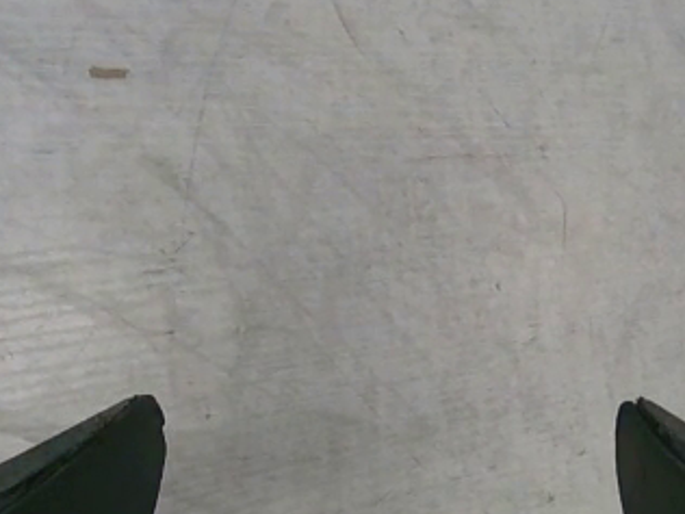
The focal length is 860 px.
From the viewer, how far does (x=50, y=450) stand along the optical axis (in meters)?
0.118

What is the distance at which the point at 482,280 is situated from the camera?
0.942 feet

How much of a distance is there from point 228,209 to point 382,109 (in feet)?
0.207

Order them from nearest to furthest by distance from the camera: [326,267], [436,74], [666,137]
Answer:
[326,267]
[436,74]
[666,137]

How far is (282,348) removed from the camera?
26.1cm

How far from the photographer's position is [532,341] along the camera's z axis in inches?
11.39

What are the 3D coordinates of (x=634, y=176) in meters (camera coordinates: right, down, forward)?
(0.110, -0.030, 0.316)

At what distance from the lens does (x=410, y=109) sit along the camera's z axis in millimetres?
290

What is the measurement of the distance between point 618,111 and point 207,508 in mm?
205

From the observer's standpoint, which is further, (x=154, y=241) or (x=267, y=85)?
(x=267, y=85)

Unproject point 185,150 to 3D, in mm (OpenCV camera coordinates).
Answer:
(-46, -31, 262)

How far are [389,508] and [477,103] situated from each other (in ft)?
0.462

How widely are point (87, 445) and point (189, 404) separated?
131mm

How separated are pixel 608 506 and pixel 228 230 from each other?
16.1 centimetres

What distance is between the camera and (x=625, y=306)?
1.000ft

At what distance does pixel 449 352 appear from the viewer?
27.8 centimetres

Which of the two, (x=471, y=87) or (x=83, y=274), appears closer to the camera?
(x=83, y=274)

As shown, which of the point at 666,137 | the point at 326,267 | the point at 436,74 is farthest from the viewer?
the point at 666,137

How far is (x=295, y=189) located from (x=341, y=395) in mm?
66

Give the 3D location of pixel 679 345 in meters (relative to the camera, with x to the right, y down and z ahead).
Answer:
(0.127, 0.033, 0.310)

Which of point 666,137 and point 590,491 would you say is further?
point 666,137

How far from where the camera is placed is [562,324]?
0.295 m

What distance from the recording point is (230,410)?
252 millimetres
